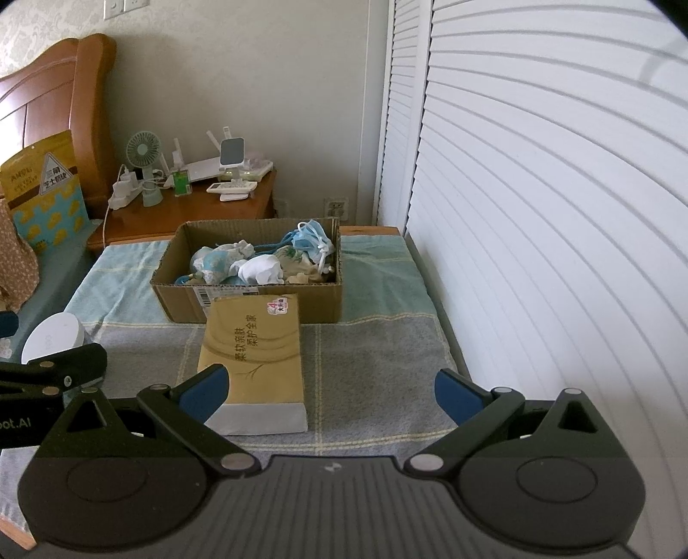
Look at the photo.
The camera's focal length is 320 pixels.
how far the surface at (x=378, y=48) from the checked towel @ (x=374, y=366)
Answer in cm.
87.4 cm
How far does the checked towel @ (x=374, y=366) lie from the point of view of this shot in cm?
I'd estimate 33.4 cm.
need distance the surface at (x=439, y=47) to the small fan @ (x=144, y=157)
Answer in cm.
I'd say 74.8 cm.
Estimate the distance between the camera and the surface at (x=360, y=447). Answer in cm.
Estimated at 26.9 cm.
